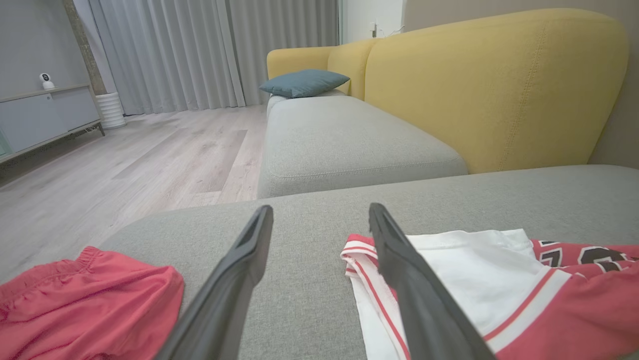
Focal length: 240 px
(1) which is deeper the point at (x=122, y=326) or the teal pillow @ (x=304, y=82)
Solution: teal pillow @ (x=304, y=82)
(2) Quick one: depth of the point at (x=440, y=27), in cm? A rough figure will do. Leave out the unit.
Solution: 86
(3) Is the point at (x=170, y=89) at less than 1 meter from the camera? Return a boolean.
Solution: False
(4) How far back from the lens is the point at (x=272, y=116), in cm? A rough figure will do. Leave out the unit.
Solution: 117
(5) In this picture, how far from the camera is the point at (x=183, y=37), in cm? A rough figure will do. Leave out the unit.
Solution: 304
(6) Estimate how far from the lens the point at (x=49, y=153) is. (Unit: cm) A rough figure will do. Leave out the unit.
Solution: 198
